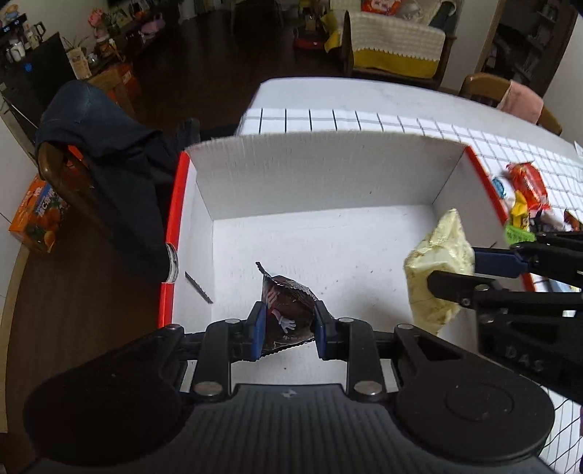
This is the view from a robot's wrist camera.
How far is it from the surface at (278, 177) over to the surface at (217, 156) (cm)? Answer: 6.3 centimetres
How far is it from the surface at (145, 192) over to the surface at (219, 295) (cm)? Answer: 49.7 centimetres
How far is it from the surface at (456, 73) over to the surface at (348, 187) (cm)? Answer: 219.3 centimetres
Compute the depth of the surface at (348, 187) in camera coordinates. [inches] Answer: 10.8 inches
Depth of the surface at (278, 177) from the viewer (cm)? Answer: 25.4 centimetres
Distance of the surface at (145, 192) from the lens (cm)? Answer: 61.6 centimetres
